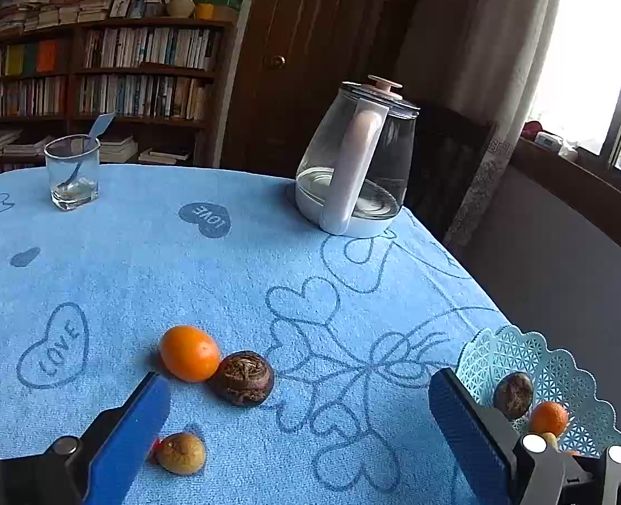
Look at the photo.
For my depth test, please say which of the spot at 511,141 and the spot at 217,118 is the farther object.
Answer:
the spot at 217,118
depth of the spot at 469,379
Answer:
9.7 inches
What's the z-distance of the spot at 66,232 from the camera?
Answer:
11.6 inches
Which has the larger distance to the camera, the spot at 323,339 or the spot at 264,172?
Answer:
the spot at 264,172
Camera-to-spot at 402,6 range?
Answer:
54.4 inches
